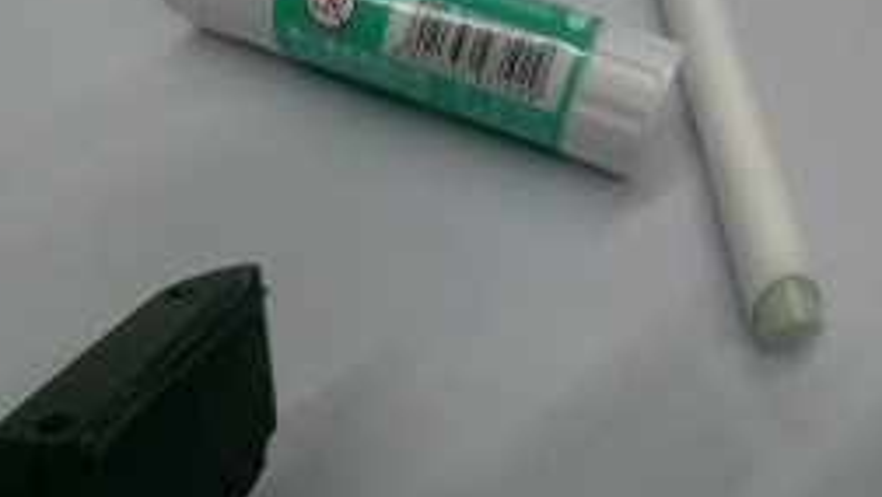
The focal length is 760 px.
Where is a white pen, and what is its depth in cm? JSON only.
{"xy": [757, 222], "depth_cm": 12.9}
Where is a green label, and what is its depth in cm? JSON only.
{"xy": [393, 19], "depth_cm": 13.1}
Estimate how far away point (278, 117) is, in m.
0.145
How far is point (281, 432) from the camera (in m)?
0.113
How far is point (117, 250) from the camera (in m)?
0.127
